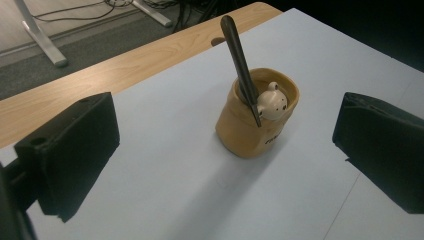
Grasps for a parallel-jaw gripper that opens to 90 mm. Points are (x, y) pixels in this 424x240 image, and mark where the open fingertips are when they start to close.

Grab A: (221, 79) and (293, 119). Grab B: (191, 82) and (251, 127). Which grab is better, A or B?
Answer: A

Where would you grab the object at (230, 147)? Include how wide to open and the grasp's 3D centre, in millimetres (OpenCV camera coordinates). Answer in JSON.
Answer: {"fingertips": [[221, 72], [294, 124]], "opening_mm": 90, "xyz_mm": [42, -23, 210]}

